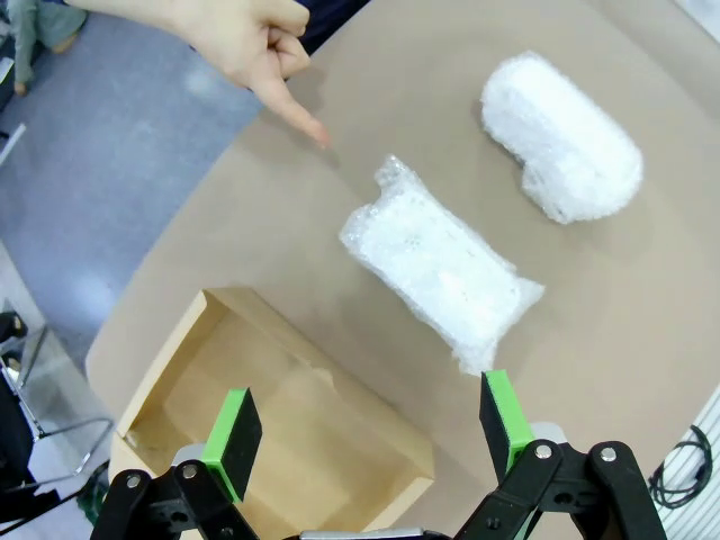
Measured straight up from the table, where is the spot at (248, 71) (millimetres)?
~151 millimetres
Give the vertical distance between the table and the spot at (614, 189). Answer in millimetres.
~82 millimetres
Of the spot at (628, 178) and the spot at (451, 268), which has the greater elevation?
the spot at (628, 178)
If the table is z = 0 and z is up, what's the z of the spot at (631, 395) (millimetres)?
~0 millimetres
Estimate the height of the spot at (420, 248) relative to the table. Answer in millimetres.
~54 millimetres
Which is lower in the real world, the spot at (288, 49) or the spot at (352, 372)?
the spot at (352, 372)
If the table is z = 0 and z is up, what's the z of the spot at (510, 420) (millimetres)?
~273 millimetres
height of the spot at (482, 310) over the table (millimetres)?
~54 millimetres
